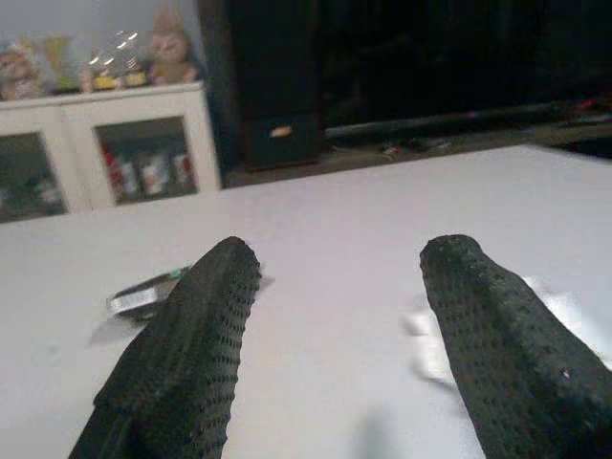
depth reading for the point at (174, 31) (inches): 48.6
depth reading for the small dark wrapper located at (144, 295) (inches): 12.6
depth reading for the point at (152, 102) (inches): 40.6
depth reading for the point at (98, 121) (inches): 40.1
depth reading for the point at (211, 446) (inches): 2.7
